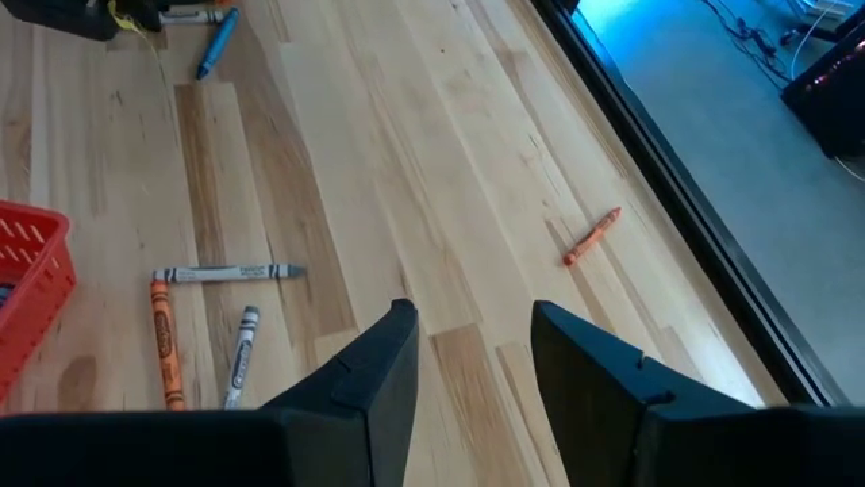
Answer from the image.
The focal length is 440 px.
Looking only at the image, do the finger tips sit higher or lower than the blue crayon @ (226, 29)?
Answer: In the image, the finger tips appear lower than the blue crayon @ (226, 29).
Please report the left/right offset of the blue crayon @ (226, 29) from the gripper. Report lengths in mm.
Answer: About 200 mm left, I think.
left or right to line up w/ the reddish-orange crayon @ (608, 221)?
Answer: Right, as far as I can tell.
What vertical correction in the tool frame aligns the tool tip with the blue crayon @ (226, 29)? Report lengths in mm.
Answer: Shift 98 mm up.
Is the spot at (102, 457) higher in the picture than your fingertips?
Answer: No.
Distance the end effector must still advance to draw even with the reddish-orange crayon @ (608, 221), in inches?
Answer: 11.1 in forward.
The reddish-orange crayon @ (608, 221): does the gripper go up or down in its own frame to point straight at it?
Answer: It's down in the gripper's frame.
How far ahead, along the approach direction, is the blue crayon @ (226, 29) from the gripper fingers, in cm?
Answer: Still 32.6 cm.
